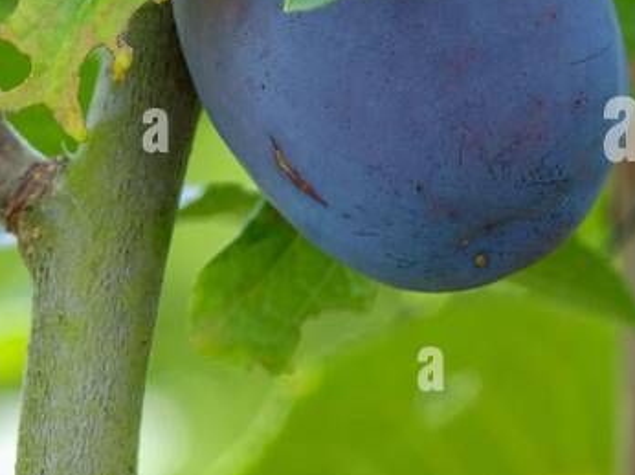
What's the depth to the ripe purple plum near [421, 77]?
0.38 m.
